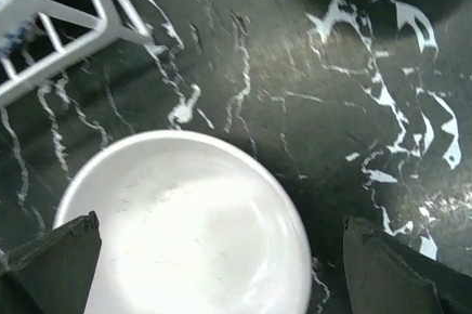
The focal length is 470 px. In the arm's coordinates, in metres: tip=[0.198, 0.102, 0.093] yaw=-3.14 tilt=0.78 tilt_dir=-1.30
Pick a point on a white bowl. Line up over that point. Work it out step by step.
White bowl: pixel (201, 287)
Spot straight below the gripper: (258, 194)
Gap right in the picture ~ -0.030 m
Gap up in the picture ~ -0.050 m
Picture right, in the arm's axes = (cos(yaw), sin(yaw)) = (cos(-3.14), sin(-3.14)) = (-1.000, -0.002)
Picture up, in the arm's axes = (-sin(yaw), cos(yaw)) = (0.002, -1.000)
Move = gap right * picture right + gap up * picture up = -0.030 * (-1.000, -0.002) + (-0.050) * (0.002, -1.000) = (0.030, 0.050) m
New position = tip + move = (0.198, 0.102) + (0.030, 0.050) = (0.228, 0.152) m
Distance to move = sqrt(0.030**2 + 0.050**2) = 0.058 m
Already lined up (within 0.02 m)? 0.058 >= 0.02, so no
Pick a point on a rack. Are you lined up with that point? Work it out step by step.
Rack: pixel (20, 4)
Spot straight below the gripper: (258, 194)
Gap right in the picture ~ -0.055 m
Gap up in the picture ~ 0.067 m
Picture right, in the arm's axes = (cos(yaw), sin(yaw)) = (cos(-3.14), sin(-3.14)) = (-1.000, -0.002)
Picture up, in the arm's axes = (-sin(yaw), cos(yaw)) = (0.002, -1.000)
Move = gap right * picture right + gap up * picture up = -0.055 * (-1.000, -0.002) + 0.067 * (0.002, -1.000) = (0.055, -0.067) m
New position = tip + move = (0.198, 0.102) + (0.055, -0.067) = (0.253, 0.035) m
Distance to move = sqrt(0.055**2 + (-0.067)**2) = 0.087 m
Lined up (within 0.02 m)? 0.087 >= 0.02, so no
